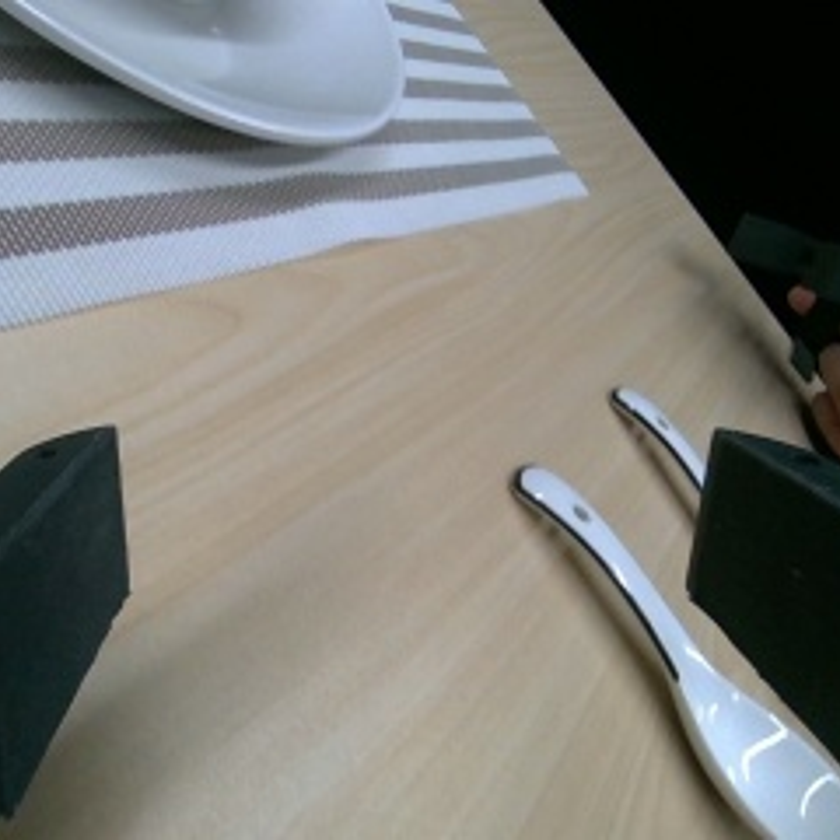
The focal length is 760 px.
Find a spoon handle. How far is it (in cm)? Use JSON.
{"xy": [540, 488], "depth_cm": 21.7}
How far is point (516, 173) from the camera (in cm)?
34.2
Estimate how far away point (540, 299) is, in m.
0.295
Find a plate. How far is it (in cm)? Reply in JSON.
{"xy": [285, 68], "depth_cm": 24.1}
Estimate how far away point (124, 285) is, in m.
0.164
